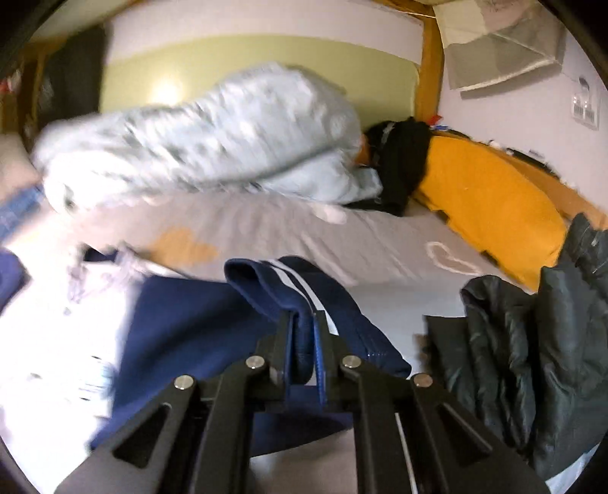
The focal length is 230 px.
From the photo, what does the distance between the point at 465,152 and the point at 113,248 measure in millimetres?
814

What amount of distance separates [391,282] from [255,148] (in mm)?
390

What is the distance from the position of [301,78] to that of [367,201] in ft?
1.113

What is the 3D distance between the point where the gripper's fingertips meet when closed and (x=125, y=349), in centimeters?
18.4

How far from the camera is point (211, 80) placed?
2.116ft

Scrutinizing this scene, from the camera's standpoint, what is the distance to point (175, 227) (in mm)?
386

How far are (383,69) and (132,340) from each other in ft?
3.699

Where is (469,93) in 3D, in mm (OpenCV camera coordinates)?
(649, -633, 556)

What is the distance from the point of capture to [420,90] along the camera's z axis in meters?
0.732

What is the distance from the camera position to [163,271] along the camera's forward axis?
0.914ft

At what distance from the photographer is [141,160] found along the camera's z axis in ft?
1.448

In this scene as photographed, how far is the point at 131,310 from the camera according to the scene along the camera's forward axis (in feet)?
0.680

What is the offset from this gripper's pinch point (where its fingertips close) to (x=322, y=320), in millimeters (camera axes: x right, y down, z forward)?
(8, -8, -27)

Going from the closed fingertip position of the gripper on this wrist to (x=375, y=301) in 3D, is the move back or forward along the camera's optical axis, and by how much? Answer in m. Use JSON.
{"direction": "forward", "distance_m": 0.141}

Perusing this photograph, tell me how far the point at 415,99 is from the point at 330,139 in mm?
674

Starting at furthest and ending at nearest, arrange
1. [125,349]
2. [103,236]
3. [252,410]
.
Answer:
1. [103,236]
2. [125,349]
3. [252,410]

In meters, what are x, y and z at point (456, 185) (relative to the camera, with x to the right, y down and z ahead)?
(0.399, -0.184, 0.484)

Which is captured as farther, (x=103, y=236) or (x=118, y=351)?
(x=103, y=236)

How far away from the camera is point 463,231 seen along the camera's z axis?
46.8 cm

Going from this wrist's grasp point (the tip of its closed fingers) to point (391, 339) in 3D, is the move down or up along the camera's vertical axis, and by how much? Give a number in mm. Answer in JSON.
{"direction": "down", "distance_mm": 51}

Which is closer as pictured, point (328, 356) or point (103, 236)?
point (328, 356)

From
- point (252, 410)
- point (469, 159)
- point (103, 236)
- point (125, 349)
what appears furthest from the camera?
point (469, 159)

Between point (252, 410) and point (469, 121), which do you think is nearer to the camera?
point (252, 410)

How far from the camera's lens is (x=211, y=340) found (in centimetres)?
18.1

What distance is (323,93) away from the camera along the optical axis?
1.479ft

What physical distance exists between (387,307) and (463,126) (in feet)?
2.822

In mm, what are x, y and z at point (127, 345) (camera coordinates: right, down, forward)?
(-172, 87, 168)
